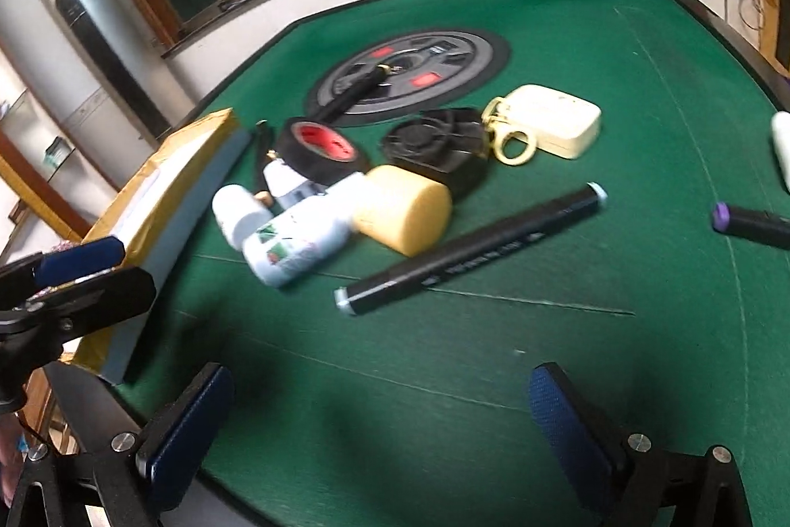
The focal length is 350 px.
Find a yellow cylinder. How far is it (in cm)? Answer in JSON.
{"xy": [404, 211], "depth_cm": 15.7}
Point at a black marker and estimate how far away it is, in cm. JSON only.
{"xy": [467, 251], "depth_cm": 15.9}
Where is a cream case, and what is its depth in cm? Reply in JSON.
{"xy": [553, 119], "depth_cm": 18.0}
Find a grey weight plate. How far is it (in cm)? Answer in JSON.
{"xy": [409, 73], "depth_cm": 30.9}
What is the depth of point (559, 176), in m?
0.18
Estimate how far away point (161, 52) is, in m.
1.46
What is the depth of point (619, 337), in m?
0.12
